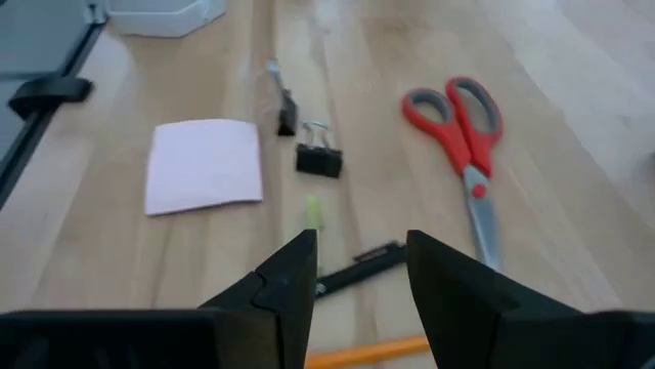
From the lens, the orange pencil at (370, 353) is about 16.2 cm away.
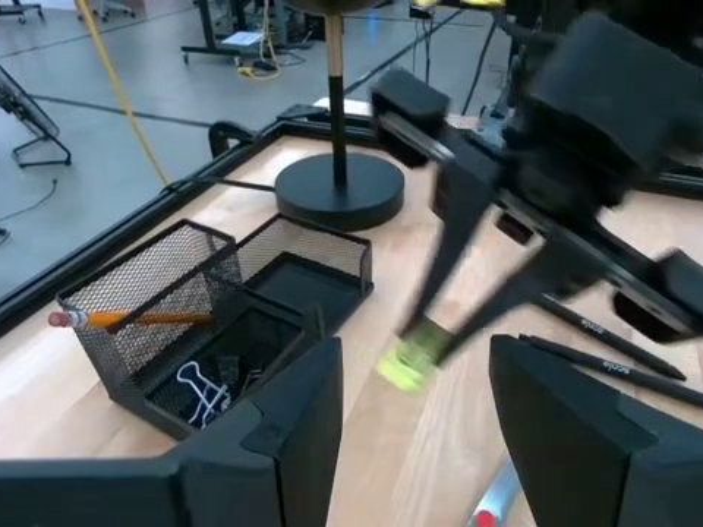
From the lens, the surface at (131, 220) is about 51.8 cm away.
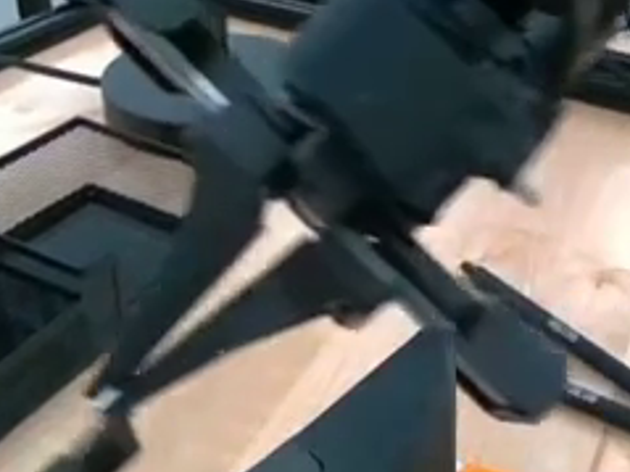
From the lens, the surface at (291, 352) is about 42.6 cm away.
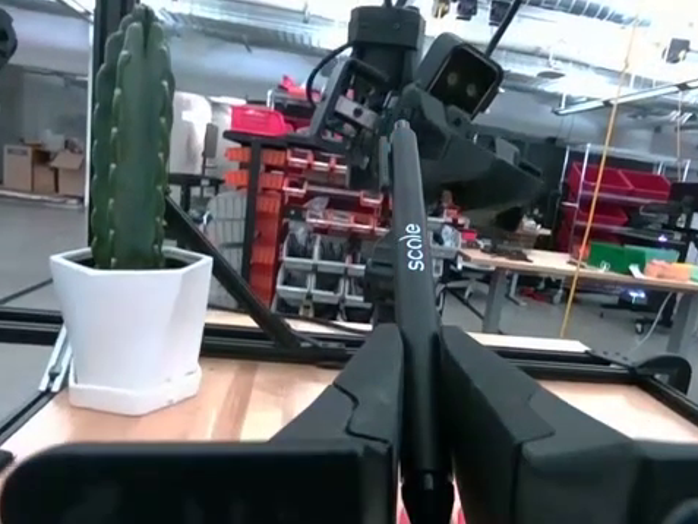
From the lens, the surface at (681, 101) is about 468.4 cm away.
